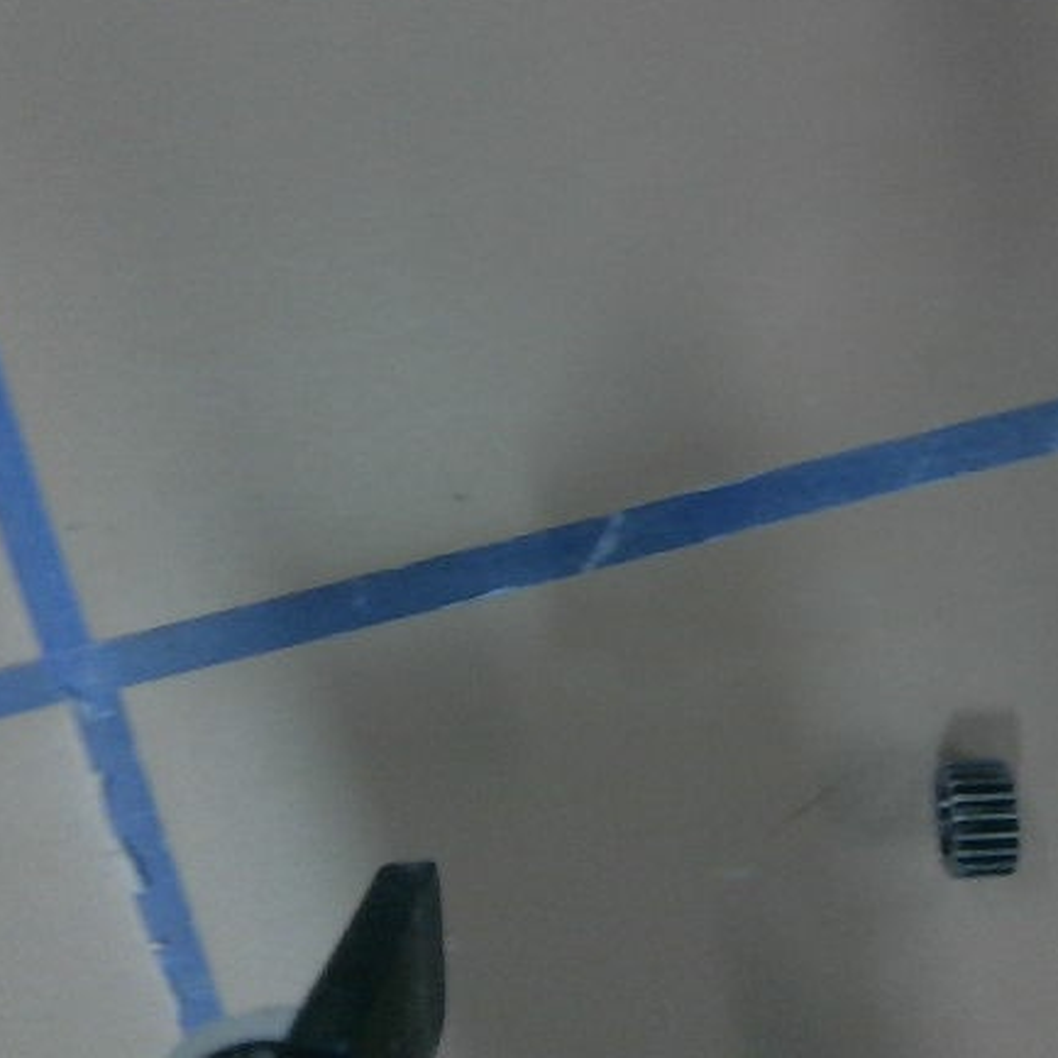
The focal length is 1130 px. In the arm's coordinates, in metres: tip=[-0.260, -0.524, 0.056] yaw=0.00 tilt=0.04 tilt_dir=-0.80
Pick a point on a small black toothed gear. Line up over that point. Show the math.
Small black toothed gear: at (973, 790)
Where the gripper would land: (748, 723)
Error right in the picture ≈ 0.043 m
Error up in the picture ≈ -0.013 m
Picture right, in the arm's axes = (cos(yaw), sin(yaw)) = (cos(0.00), sin(0.00)) = (1.000, 0.000)
Picture up, in the arm's axes = (-sin(yaw), cos(yaw)) = (0.000, 1.000)
Move = error right × picture right + error up × picture up = 0.043 × (1.000, 0.000) + (-0.013) × (0.000, 1.000) = (0.043, -0.013) m
New position = tip + move = (-0.260, -0.524) + (0.043, -0.013) = (-0.217, -0.537) m
Distance to move = √(0.043² + (-0.013)²) = 0.045 m
Already lined up (within 0.02 m)? 0.045 ≥ 0.02, so no
